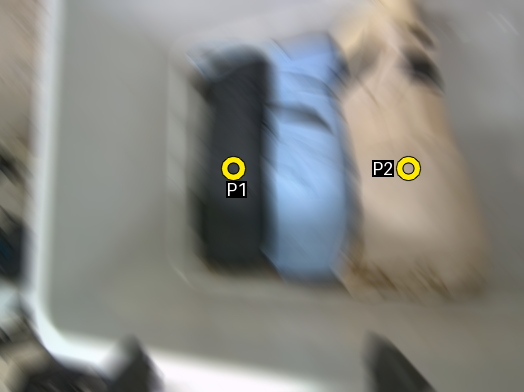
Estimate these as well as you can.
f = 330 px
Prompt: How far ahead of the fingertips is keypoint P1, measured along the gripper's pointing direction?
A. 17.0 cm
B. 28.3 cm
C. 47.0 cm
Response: A. 17.0 cm

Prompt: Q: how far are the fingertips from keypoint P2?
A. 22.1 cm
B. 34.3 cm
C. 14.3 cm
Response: C. 14.3 cm

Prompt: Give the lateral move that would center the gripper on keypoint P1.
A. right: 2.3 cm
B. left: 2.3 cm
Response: B. left: 2.3 cm

